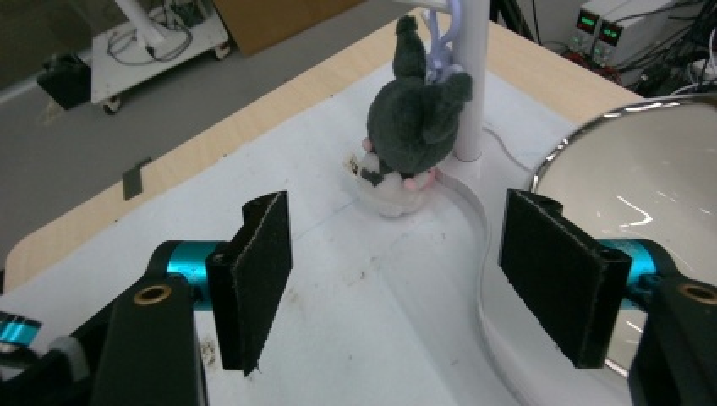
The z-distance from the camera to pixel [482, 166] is 28.2 cm.
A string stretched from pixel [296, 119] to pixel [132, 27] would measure 207.0 cm.
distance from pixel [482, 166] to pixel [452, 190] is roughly 2.9 cm
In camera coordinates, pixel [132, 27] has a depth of 191.2 cm.
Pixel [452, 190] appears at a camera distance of 29.0 cm.
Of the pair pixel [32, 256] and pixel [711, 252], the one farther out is pixel [32, 256].
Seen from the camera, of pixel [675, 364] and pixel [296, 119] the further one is pixel [296, 119].
